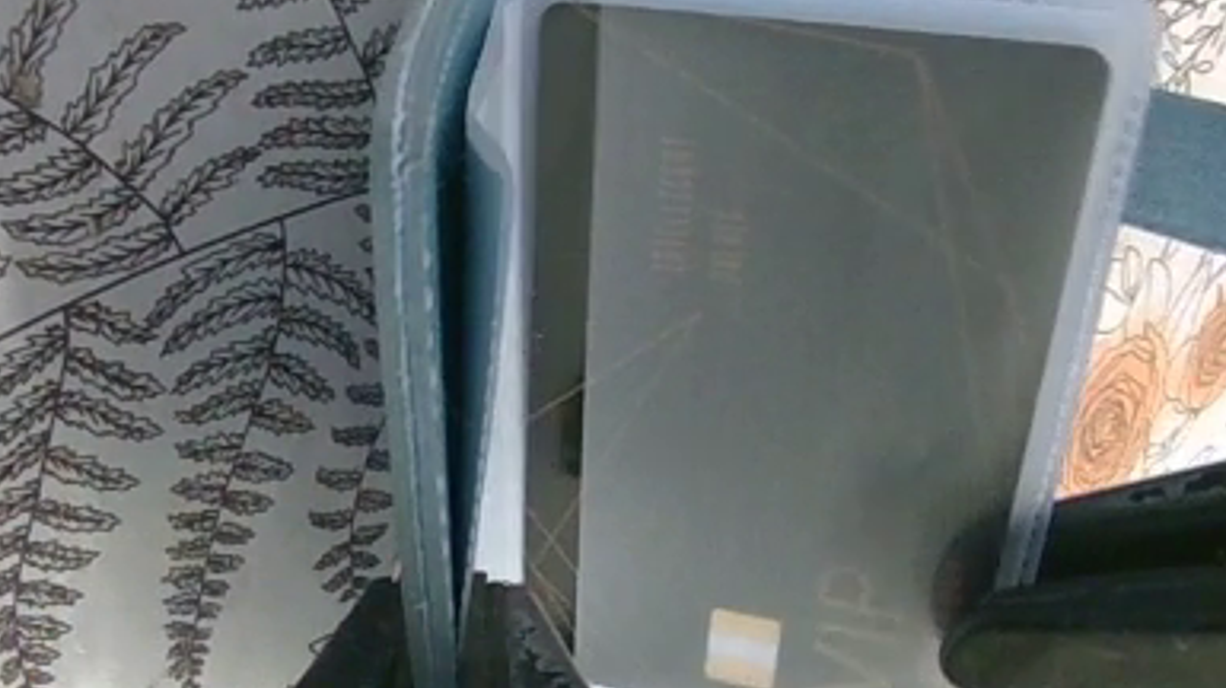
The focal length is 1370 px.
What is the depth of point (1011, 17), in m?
0.114
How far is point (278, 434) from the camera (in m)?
0.151
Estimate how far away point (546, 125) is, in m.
0.129
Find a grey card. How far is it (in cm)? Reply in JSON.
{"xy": [813, 179], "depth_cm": 12.5}
